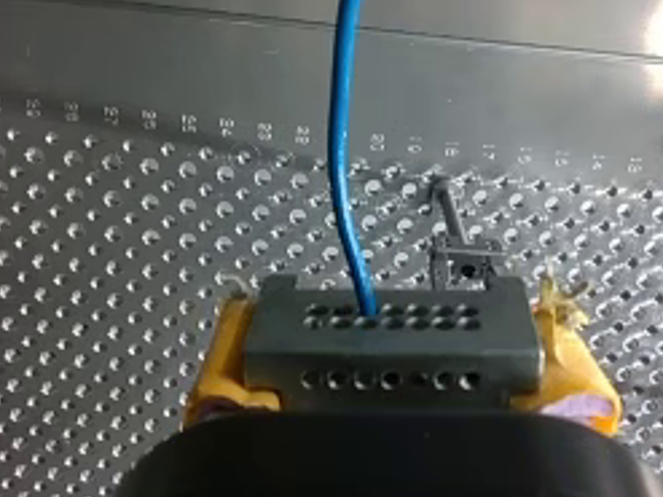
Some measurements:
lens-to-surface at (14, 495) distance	52 cm
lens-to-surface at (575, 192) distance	44 cm
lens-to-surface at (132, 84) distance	43 cm
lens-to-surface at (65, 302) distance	47 cm
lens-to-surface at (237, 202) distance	45 cm
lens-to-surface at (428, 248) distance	45 cm
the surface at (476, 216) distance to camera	44 cm
